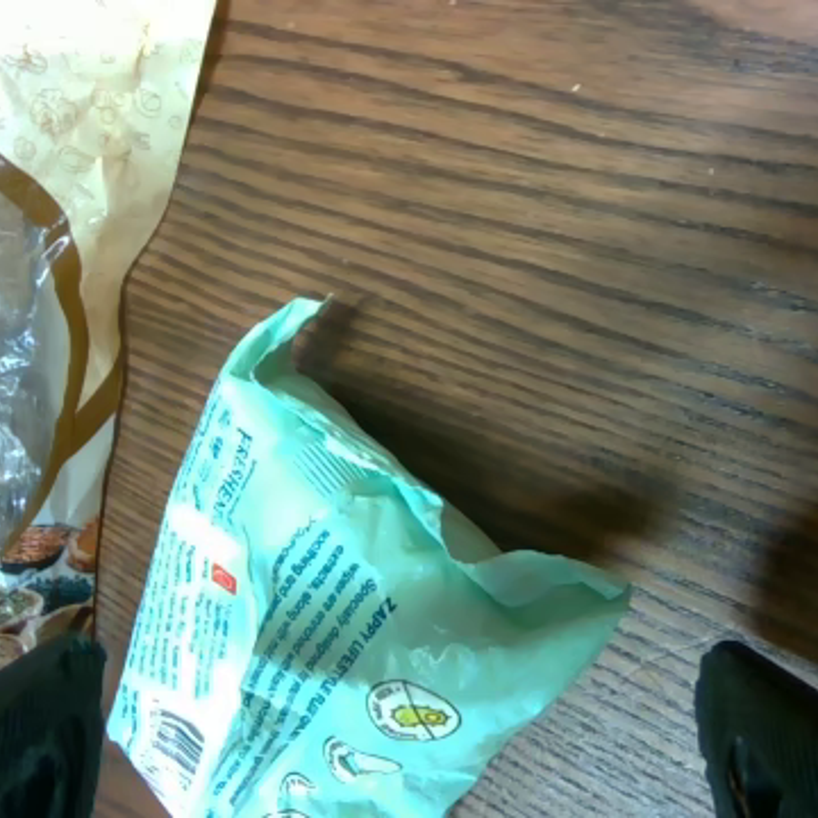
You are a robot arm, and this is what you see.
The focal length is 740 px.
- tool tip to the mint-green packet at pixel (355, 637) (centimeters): 1
